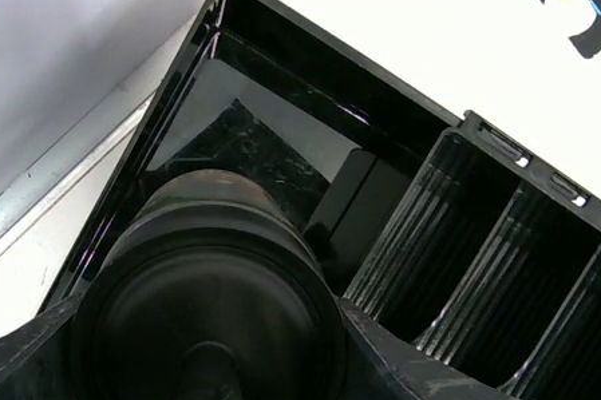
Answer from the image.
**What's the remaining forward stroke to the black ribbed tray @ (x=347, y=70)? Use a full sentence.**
Counting only the direction the gripper points, the black ribbed tray @ (x=347, y=70) is ahead of the jaw tips by 8.3 centimetres.

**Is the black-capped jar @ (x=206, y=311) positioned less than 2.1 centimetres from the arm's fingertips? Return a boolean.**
false

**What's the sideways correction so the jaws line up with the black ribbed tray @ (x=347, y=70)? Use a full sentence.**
The side offset from the fingertips to the black ribbed tray @ (x=347, y=70) works out to 4.6 centimetres right.

